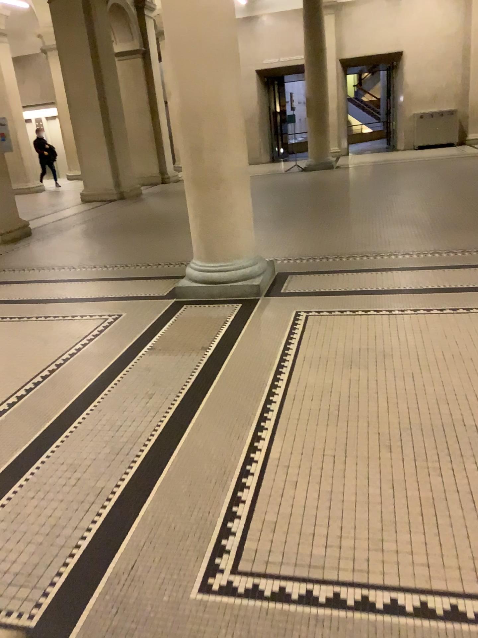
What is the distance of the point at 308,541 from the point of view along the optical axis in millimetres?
1732

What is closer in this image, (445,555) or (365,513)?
(445,555)

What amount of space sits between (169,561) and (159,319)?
7.57 feet

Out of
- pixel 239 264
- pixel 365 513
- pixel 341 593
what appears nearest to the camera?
pixel 341 593

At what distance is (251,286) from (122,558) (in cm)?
278

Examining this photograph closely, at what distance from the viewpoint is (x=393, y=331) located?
327 centimetres

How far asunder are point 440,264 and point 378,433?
2640 millimetres

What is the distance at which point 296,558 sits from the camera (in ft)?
5.48

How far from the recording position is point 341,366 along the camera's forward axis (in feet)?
9.48

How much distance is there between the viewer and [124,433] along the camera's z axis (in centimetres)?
248

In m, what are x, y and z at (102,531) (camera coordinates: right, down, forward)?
(-0.47, 0.76, 1.85)

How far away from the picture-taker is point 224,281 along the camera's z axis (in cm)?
432

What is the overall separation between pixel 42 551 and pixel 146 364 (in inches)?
58.4

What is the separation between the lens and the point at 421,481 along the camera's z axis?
1955 millimetres

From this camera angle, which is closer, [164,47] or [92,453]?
[92,453]

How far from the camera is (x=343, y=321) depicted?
350 cm

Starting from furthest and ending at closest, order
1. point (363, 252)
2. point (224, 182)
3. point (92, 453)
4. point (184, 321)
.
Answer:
point (363, 252) → point (224, 182) → point (184, 321) → point (92, 453)

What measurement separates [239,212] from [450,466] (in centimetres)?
268

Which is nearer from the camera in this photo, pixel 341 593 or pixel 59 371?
pixel 341 593

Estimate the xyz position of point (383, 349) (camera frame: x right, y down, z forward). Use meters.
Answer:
(0.84, 0.21, 3.05)

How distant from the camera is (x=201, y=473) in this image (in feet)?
7.00

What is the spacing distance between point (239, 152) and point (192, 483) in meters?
2.71

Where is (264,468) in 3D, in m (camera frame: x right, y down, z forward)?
(0.10, 0.63, 2.12)
